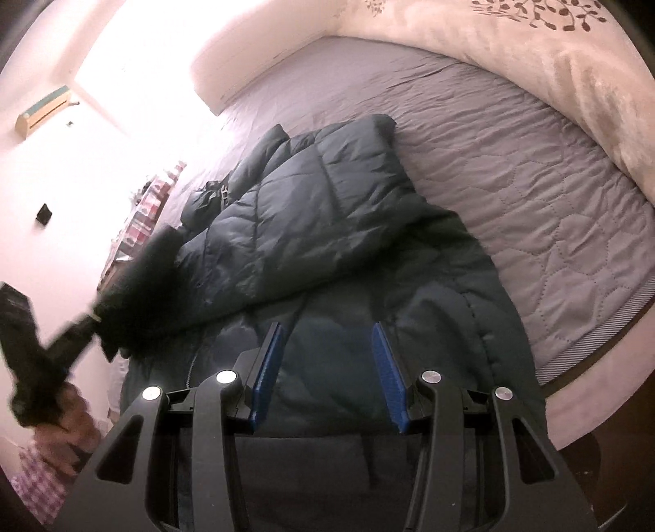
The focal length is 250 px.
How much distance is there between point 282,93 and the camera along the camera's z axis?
70.1cm

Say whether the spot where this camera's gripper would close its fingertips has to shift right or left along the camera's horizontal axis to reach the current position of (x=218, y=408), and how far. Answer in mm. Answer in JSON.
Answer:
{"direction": "left", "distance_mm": 33}

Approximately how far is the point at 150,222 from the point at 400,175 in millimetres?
1844

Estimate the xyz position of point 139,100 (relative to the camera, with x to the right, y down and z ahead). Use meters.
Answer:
(-2.265, -2.047, 1.938)

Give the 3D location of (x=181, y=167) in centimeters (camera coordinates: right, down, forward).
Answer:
(-130.7, -92.7, 192.0)

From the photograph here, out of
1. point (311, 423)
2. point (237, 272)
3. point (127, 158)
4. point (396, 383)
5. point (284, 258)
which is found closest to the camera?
point (396, 383)

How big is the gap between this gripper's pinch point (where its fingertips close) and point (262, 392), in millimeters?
55

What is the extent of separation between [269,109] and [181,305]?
25.67 inches

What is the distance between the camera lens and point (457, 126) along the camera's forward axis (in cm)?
22.1

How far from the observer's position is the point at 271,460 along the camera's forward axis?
0.137m

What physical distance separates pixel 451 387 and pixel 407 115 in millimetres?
320

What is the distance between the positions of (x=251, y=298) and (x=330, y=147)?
17.4 cm

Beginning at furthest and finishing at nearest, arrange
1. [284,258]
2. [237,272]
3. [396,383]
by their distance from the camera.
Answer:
[237,272]
[284,258]
[396,383]

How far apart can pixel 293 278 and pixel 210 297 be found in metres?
0.111

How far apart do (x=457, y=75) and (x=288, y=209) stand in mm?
343

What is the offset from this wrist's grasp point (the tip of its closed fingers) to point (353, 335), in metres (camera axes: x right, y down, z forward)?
(0.017, 0.005, 0.025)

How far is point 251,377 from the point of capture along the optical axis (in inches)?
3.23

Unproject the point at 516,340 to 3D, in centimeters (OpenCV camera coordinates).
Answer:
(10.4, 3.9, 10.4)

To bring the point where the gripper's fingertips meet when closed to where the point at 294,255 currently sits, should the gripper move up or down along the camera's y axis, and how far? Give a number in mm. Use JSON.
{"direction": "up", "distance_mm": 47}

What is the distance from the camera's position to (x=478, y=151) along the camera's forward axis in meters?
0.193

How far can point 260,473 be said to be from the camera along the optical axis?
13.7cm

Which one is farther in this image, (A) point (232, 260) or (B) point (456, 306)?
(A) point (232, 260)

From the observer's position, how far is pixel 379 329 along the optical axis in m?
0.110

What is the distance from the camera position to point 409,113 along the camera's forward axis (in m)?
0.274

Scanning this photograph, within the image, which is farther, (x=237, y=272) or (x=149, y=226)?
(x=149, y=226)

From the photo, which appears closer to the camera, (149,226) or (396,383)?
(396,383)

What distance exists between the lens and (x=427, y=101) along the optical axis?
0.877 ft
